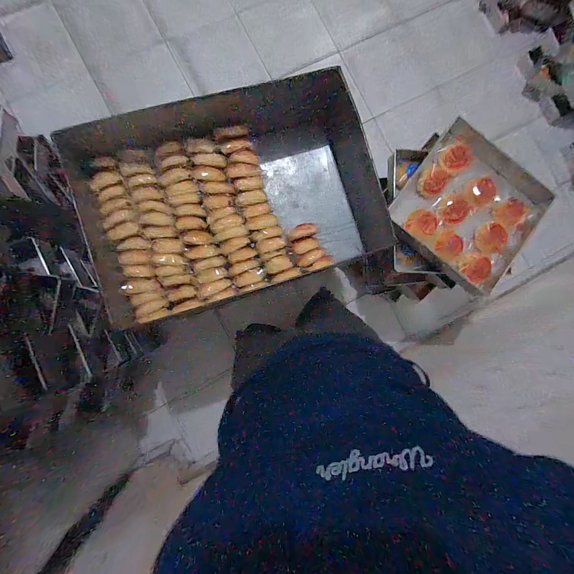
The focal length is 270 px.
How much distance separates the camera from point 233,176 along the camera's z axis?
805 millimetres

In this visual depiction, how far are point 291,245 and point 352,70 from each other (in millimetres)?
1287

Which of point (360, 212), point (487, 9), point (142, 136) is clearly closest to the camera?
point (142, 136)

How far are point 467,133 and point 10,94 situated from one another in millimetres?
1936

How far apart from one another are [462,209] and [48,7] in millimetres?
2053

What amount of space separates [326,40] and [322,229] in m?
1.18

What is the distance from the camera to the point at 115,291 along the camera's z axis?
73.9 cm

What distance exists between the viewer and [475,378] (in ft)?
2.86

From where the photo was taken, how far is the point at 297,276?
0.81 m

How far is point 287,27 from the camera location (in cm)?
139.7

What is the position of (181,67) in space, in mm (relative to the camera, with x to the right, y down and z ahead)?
(-531, -1108, 1370)

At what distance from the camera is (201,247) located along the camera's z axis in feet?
2.58

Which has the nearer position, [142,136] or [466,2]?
[142,136]

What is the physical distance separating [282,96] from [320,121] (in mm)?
141

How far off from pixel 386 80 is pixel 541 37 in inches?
26.03

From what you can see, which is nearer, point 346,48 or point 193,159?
point 193,159

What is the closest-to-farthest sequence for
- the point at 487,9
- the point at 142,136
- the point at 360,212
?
the point at 142,136, the point at 360,212, the point at 487,9

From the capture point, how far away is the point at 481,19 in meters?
1.29

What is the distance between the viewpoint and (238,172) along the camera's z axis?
806mm

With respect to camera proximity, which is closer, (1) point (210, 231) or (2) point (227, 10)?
(1) point (210, 231)

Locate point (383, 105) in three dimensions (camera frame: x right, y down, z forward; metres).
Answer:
(0.557, -1.041, 1.555)

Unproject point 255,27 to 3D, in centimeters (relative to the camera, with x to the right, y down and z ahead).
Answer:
(-16.3, -133.6, 139.6)

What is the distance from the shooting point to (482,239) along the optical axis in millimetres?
903
